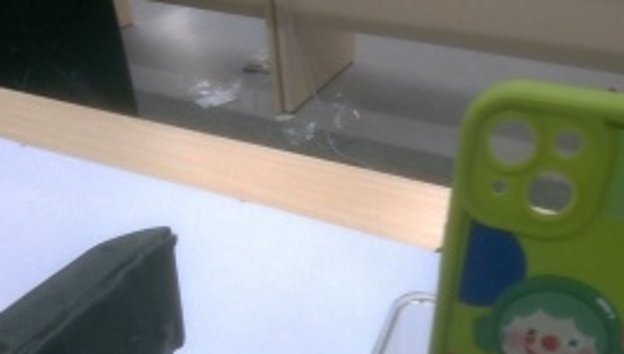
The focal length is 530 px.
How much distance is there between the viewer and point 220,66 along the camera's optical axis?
2.285 meters

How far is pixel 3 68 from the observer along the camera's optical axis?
4.938ft

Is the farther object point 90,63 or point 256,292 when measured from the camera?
point 90,63

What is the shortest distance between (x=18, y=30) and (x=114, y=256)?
64.00 inches

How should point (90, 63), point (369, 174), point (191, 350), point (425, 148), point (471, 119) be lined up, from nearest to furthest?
point (471, 119) → point (191, 350) → point (369, 174) → point (90, 63) → point (425, 148)

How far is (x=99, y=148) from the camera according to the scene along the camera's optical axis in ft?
1.548

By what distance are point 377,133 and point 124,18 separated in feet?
5.190

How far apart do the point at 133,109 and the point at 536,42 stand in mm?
1133

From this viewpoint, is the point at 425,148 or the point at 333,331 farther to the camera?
the point at 425,148

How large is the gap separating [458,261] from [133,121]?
422 mm

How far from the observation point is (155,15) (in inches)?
112.79

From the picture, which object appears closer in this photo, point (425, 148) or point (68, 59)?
point (68, 59)

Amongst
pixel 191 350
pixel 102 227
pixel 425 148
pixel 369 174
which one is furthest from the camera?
pixel 425 148

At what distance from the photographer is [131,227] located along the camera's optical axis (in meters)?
0.352

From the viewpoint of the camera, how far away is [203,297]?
295 millimetres

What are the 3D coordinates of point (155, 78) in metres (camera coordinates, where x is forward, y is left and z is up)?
(2.217, 0.611, 0.390)

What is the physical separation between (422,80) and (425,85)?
0.052 m

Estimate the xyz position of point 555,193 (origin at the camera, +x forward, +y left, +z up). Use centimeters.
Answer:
(13.8, -6.8, -0.5)

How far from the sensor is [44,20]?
4.747ft

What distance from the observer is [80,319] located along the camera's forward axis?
0.066 meters

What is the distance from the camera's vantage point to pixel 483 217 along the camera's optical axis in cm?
14.8

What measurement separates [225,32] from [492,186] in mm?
2628

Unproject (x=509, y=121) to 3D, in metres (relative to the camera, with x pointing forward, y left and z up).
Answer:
(0.137, -0.053, 0.015)
